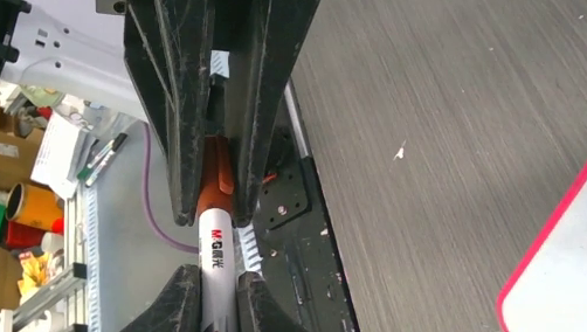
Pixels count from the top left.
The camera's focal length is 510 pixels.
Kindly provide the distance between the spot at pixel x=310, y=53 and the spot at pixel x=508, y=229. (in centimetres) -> About 34.8 centimetres.
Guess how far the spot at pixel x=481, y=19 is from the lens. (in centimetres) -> About 54.1 centimetres.
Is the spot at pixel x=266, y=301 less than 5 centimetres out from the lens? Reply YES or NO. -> NO.
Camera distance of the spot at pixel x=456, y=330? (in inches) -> About 17.7 inches.
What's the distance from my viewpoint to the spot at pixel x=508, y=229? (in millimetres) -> About 454 millimetres.
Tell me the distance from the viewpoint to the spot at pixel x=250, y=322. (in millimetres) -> About 97 millimetres.
